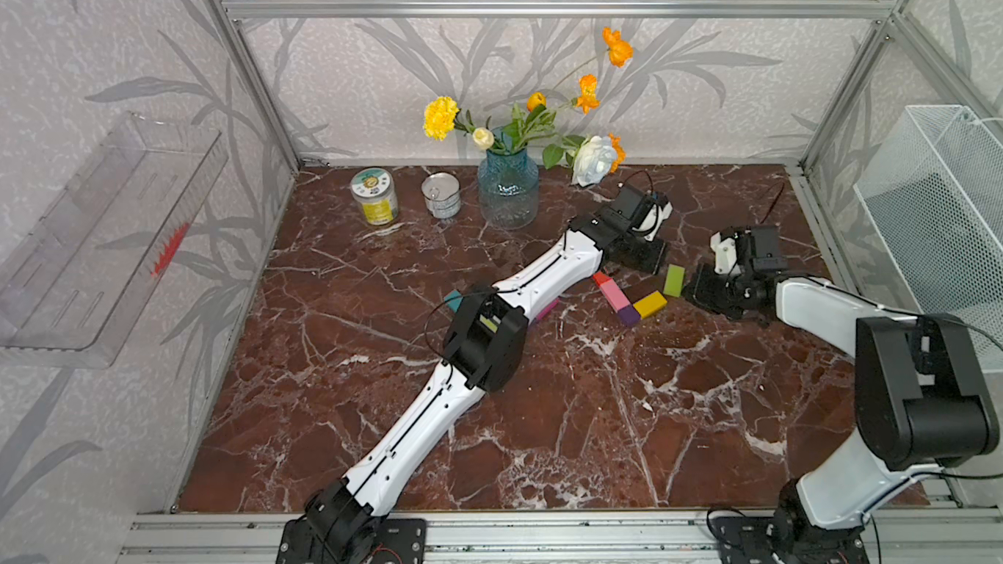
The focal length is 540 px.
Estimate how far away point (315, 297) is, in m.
1.01
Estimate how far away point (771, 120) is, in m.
1.20
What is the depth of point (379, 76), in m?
1.10
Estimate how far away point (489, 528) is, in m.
0.78
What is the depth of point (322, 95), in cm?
113.4
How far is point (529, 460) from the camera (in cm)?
83.2
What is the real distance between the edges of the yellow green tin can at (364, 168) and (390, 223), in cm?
12.4
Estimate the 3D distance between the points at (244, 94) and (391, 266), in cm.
45.2
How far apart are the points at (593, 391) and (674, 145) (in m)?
0.62
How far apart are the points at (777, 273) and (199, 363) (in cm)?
94.2
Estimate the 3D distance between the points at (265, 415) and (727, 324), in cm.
80.3
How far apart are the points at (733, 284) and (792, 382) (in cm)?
23.2
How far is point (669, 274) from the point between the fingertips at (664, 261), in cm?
2.6
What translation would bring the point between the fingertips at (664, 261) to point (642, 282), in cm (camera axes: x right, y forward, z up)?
-4.4, 0.0, -4.1
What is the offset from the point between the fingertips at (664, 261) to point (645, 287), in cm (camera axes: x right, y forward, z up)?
-3.8, -0.7, -5.0
